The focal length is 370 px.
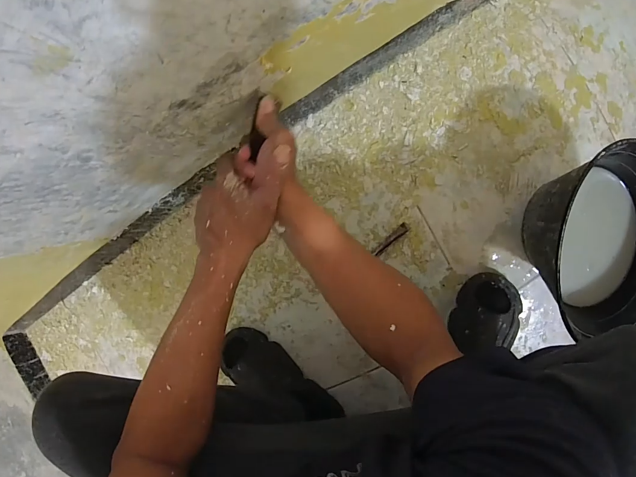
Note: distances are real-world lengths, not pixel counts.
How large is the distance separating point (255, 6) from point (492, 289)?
0.50m

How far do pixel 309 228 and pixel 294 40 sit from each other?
0.19 metres

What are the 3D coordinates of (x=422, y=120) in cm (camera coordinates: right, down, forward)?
(17.4, -18.1, 55.2)

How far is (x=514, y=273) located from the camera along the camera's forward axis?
0.56 meters

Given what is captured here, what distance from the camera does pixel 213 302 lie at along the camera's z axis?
34.6cm

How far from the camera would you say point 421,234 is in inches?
22.82

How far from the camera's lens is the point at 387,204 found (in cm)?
58.3

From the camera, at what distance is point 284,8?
10.29 inches

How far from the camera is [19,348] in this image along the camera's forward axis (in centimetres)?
78.1

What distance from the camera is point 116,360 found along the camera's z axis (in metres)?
0.76

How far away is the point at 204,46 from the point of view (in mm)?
251

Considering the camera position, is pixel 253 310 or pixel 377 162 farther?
pixel 253 310

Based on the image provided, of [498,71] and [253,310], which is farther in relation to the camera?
[253,310]

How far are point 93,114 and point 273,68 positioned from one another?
190mm

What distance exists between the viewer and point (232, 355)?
0.64 meters

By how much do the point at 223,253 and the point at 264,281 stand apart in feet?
0.94

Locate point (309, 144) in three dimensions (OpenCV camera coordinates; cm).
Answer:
(-1.1, -15.2, 59.0)

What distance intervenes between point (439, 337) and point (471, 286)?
0.24 m

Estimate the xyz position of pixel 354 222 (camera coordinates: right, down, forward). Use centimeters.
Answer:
(5.9, -2.5, 59.7)

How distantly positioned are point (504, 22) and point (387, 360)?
55.5 cm
